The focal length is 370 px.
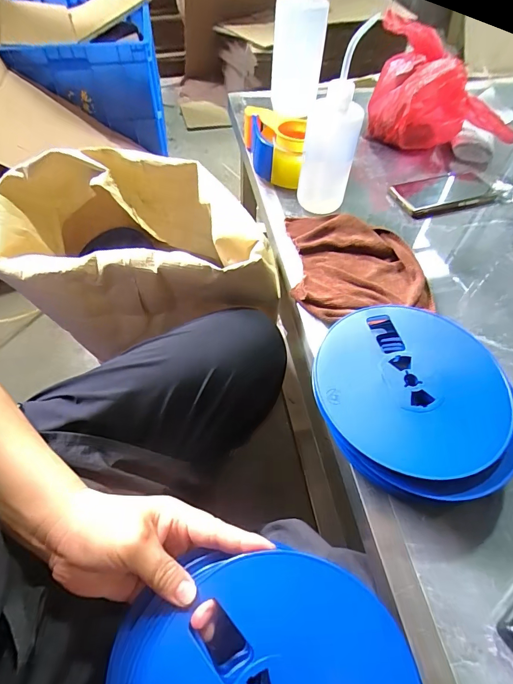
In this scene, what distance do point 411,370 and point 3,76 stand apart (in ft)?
4.31

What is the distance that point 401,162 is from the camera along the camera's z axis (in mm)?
674

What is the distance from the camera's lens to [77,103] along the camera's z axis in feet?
3.96

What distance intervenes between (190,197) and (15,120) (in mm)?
753

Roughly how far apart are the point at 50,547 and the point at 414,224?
1.909 ft

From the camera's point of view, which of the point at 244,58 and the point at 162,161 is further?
the point at 244,58

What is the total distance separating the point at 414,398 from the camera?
332 millimetres

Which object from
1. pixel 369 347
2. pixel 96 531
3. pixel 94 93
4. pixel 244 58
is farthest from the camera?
pixel 244 58

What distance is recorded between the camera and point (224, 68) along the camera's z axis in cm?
171.4

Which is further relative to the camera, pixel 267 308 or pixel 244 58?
pixel 244 58

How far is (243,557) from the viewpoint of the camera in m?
0.26

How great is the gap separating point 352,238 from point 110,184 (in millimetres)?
339

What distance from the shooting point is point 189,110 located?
1.67 m

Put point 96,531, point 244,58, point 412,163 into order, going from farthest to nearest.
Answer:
point 244,58 > point 412,163 > point 96,531

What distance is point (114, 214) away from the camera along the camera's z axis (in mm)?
654

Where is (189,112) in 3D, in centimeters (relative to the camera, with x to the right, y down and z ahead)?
(-30.1, -103.3, 168.7)

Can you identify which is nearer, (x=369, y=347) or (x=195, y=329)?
(x=369, y=347)

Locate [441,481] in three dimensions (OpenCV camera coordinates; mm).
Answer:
(145, 110, 293)

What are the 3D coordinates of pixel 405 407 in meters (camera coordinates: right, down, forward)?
(0.130, 0.057, 0.327)

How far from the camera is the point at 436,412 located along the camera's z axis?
323 millimetres

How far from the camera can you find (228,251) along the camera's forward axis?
21.24 inches

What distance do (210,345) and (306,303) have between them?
0.13 meters

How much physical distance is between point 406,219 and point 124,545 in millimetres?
560
